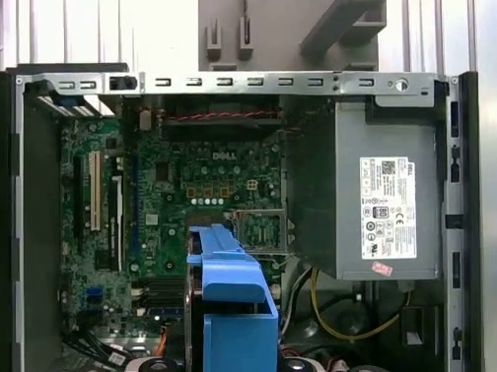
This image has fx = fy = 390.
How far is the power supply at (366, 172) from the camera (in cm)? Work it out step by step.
True size ≈ 13.3 cm
Edge pixels: (366, 103), (366, 279)
Apparent size = 279 - 103 = 176 px
Distance from the camera = focal length · true size / apparent size = 390 · 13.3 / 176 = 29.5 cm
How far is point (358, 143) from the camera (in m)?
0.296
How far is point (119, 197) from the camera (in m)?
0.363
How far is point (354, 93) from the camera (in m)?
0.284
